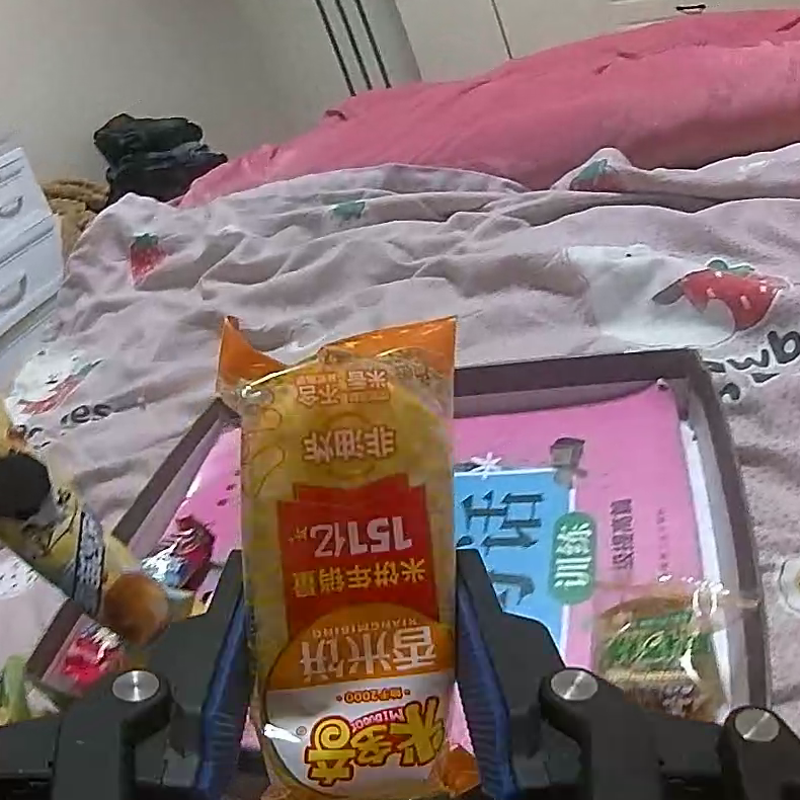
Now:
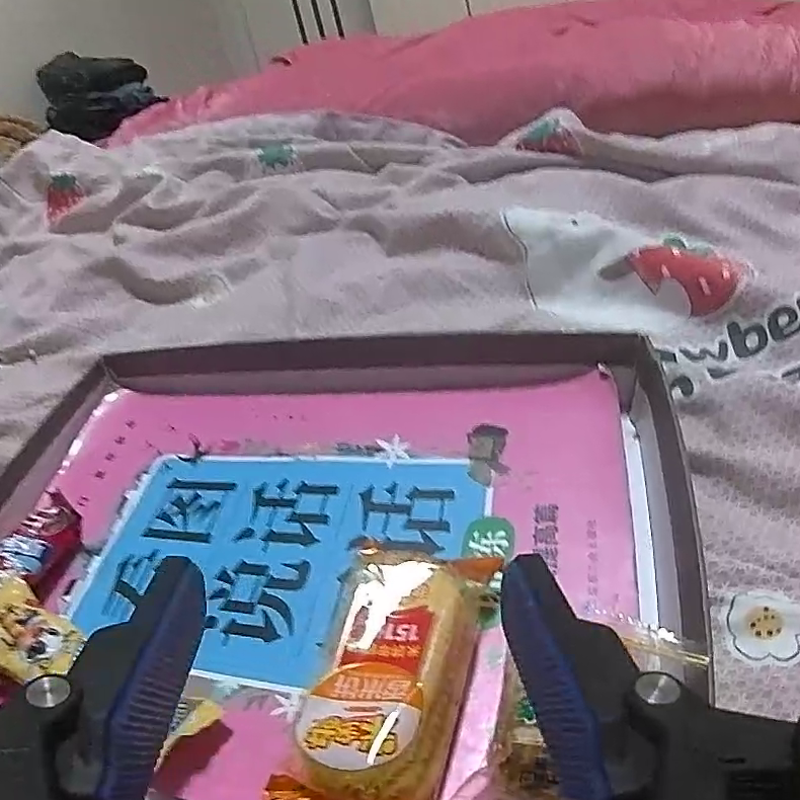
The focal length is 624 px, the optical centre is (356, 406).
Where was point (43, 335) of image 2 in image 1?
[151, 383]
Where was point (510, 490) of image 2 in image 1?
[590, 490]
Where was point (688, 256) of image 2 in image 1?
[730, 277]
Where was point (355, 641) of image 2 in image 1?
hidden
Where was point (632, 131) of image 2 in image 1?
[674, 163]
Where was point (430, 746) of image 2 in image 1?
hidden
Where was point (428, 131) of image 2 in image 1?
[488, 177]
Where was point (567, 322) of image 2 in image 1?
[628, 344]
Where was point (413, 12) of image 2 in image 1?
[455, 55]
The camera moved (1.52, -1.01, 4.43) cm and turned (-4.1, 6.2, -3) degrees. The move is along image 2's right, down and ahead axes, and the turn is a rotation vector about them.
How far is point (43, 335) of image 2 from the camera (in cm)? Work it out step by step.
In image 1: (151, 383)
Lens distortion: too large to triangulate
Depth by eye ≈ 41.6 cm
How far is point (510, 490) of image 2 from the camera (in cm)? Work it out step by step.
In image 1: (590, 490)
Lens distortion: too large to triangulate
Depth by eye ≈ 24.5 cm
